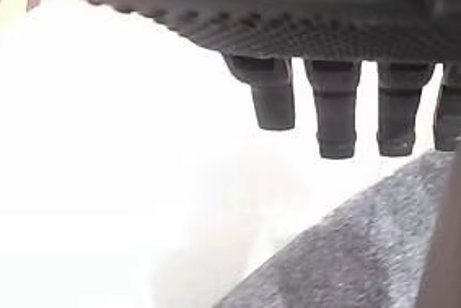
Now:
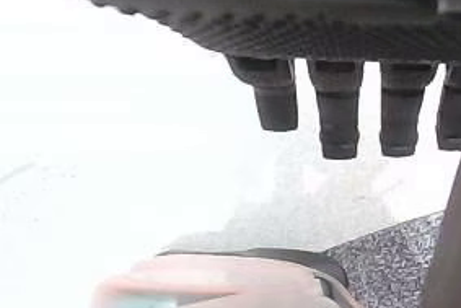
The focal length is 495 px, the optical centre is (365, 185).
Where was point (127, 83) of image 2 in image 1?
out of view
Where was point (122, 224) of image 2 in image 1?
out of view
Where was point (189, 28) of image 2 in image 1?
on the gripper
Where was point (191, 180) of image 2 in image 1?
out of view
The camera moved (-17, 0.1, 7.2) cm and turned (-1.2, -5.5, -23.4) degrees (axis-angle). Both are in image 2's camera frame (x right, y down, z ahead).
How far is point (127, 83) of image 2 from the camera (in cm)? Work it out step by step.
Match in image 1: out of view, so can't triangulate
Estimated depth ~ 52.1 cm
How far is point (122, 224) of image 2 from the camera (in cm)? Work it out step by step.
Match in image 1: out of view, so can't triangulate
Estimated depth ~ 50.5 cm
